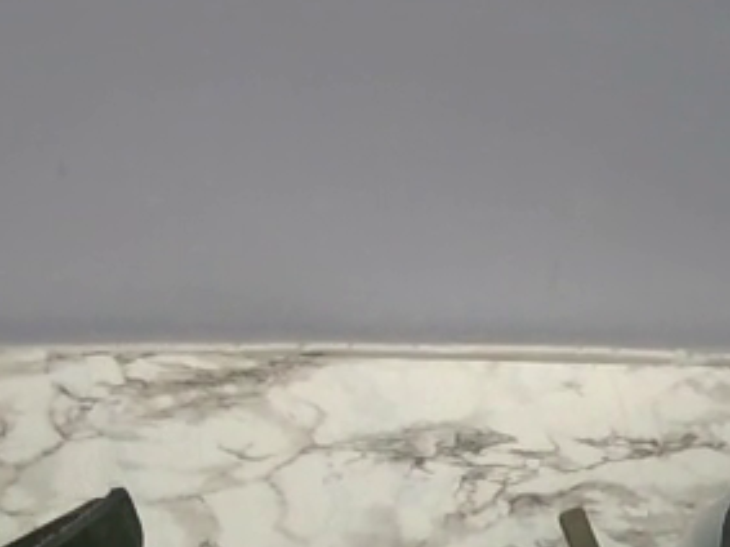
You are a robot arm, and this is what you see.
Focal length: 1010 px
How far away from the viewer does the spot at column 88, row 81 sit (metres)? ~0.581 metres
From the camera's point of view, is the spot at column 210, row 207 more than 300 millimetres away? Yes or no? yes
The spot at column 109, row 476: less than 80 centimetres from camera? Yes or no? yes
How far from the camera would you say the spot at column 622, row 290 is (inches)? ~27.0 inches
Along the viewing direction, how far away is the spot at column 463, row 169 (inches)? ~24.6 inches
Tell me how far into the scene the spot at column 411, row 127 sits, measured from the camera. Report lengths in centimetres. ~60.5 centimetres
